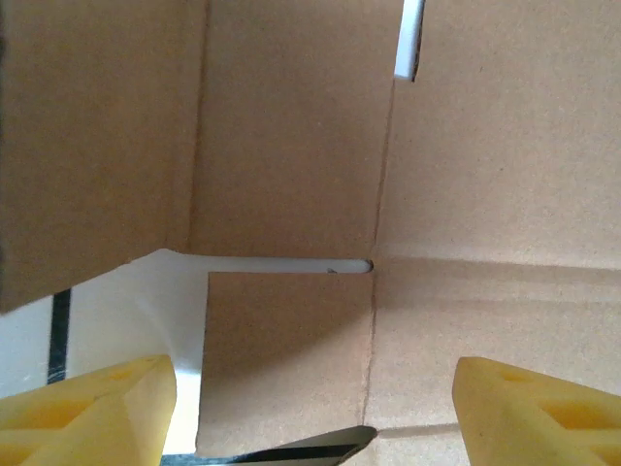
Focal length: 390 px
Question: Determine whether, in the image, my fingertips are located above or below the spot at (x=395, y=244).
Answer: The fingertips appear below the spot at (x=395, y=244) in the image.

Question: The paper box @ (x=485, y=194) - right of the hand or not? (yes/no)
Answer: Yes.

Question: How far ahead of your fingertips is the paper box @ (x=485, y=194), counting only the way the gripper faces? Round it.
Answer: The approach-axis offset between the TCP and the paper box @ (x=485, y=194) is 4 centimeters.

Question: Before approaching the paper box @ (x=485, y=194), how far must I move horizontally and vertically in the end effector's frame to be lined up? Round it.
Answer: The alignment correction needed for the paper box @ (x=485, y=194) in the end effector's frame is 5 centimeters right and 3 centimeters up.

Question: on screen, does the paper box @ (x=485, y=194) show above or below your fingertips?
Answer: The paper box @ (x=485, y=194) appears above the fingertips in the picture.

